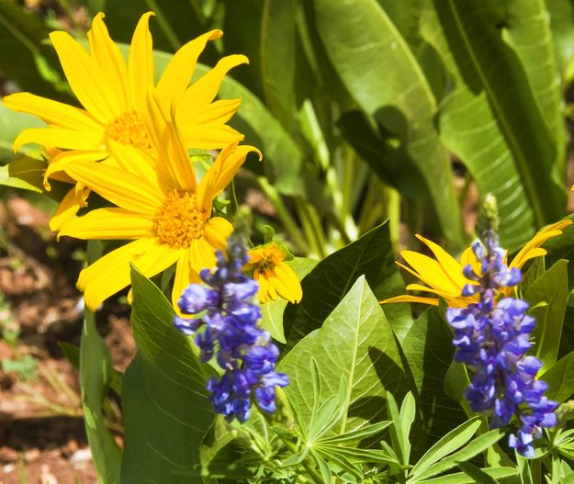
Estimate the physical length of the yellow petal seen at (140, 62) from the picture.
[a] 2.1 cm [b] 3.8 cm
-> [b] 3.8 cm
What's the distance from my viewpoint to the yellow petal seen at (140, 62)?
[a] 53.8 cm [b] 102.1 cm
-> [a] 53.8 cm
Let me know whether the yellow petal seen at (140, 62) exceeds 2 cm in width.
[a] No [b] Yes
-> [a] No
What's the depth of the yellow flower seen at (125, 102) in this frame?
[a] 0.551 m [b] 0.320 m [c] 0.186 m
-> [a] 0.551 m
